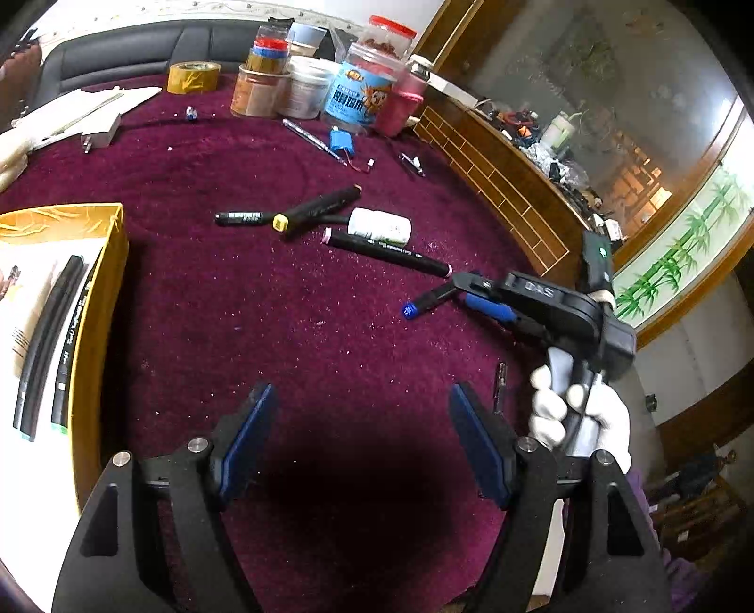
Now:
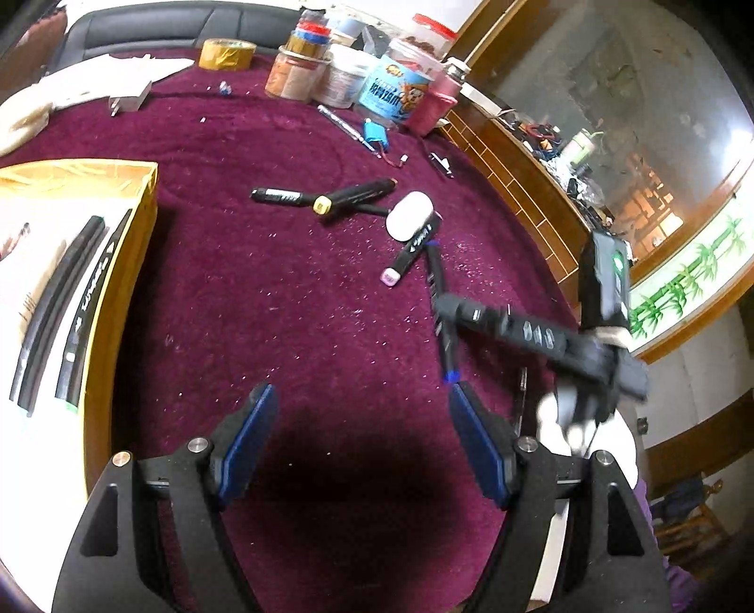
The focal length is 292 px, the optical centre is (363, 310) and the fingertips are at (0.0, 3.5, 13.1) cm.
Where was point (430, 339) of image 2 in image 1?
[398, 343]
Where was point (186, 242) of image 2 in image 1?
[156, 272]
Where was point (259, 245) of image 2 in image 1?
[223, 268]
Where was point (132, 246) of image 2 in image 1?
[106, 282]
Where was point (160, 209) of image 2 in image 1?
[131, 243]
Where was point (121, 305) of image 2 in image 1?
[100, 336]
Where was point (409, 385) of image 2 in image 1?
[376, 391]
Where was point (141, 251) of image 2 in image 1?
[115, 285]
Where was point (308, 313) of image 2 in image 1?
[271, 329]
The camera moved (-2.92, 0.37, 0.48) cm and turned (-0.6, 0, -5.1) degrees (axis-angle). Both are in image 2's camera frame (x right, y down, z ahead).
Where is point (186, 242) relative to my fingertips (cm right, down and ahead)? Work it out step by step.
Same point in image 1: (156, 272)
Lens distortion: too large to triangulate
Depth ≈ 17.6 cm
Right of the camera ≈ -12.5 cm
Down from the camera ≈ -4.9 cm
From the fingertips = (right, down, depth) - fingertips = (-12.5, -4.9, 17.6) - (0.0, 3.5, 13.1) = (-12.5, -8.4, 4.5) cm
If I closed now, would that point be between the fingertips? no
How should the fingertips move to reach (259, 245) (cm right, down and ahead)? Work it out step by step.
Same point in image 1: (223, 268)
Lens distortion: too large to triangulate
Depth ≈ 20.5 cm
Right of the camera ≈ -7.8 cm
Down from the camera ≈ -4.9 cm
From the fingertips = (right, down, depth) - fingertips = (-7.8, -4.9, 20.5) - (0.0, 3.5, 13.1) = (-7.8, -8.4, 7.4) cm
If I closed now, would that point be between the fingertips? no
